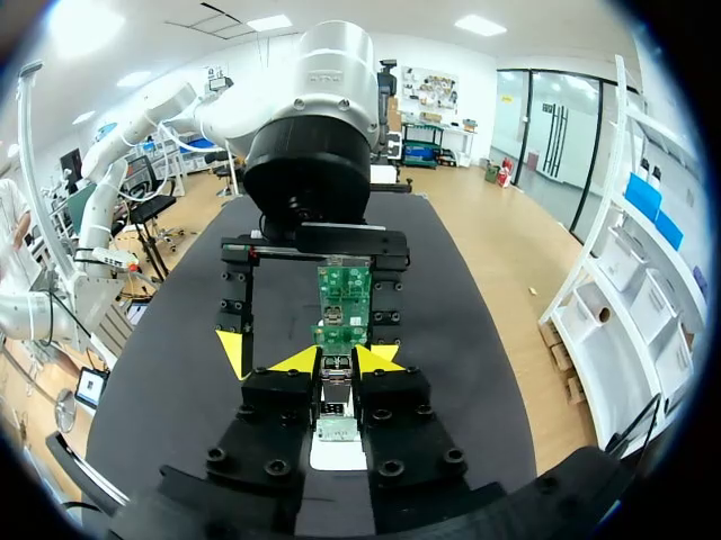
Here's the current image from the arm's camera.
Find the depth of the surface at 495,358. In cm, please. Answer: 29.5 centimetres
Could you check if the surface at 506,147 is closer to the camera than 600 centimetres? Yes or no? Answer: Yes
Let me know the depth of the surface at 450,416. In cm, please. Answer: 23.6 centimetres
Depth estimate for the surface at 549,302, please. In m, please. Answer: 1.264 metres
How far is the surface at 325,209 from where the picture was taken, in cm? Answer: 13.7 centimetres
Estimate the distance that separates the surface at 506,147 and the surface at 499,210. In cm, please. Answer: 207.7 centimetres
